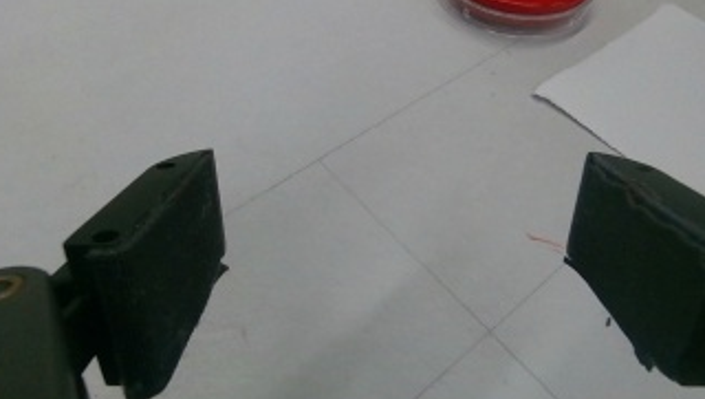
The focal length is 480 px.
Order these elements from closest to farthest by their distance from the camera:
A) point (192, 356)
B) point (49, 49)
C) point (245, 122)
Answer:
point (192, 356) < point (245, 122) < point (49, 49)

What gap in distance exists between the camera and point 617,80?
21.8 centimetres

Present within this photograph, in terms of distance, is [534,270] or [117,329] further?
[534,270]

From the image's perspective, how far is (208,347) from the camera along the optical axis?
5.86 inches

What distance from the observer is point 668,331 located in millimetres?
75

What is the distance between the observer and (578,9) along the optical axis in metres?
0.235

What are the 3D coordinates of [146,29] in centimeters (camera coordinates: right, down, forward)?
(-10.2, -8.4, 24.4)

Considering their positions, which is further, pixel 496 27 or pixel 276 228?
pixel 496 27

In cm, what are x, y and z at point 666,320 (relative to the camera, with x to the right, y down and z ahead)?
(5.2, 2.0, 7.6)

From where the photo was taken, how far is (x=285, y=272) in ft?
0.538

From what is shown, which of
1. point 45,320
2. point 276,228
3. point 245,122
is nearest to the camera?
point 45,320

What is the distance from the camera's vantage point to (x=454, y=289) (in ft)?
0.521

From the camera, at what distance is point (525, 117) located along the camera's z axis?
0.206 meters

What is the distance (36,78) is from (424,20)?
18.5cm

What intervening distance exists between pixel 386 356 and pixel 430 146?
89mm

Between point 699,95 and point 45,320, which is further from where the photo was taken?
point 699,95

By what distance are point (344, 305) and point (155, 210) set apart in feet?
0.292

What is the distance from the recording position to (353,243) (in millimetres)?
170

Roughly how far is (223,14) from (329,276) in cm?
16.0

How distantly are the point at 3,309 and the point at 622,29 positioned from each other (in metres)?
0.273

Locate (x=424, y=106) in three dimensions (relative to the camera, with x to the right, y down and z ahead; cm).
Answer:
(3.1, -4.0, 21.0)

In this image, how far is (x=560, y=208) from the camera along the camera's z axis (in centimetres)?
17.8

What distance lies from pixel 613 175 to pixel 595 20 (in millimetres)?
193
